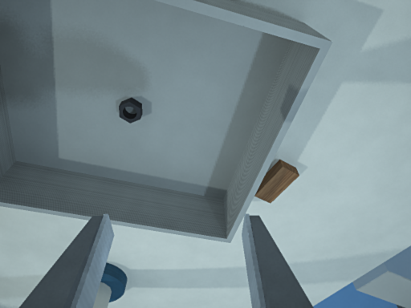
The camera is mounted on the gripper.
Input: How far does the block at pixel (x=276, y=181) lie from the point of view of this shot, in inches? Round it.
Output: roughly 12 in
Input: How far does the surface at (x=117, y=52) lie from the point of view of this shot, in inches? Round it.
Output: roughly 9 in
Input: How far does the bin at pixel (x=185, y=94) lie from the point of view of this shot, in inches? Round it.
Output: roughly 10 in
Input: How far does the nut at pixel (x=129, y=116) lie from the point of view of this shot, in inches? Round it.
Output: roughly 10 in
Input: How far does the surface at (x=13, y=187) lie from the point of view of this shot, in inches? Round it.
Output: roughly 11 in
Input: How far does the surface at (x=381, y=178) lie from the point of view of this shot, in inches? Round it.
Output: roughly 13 in
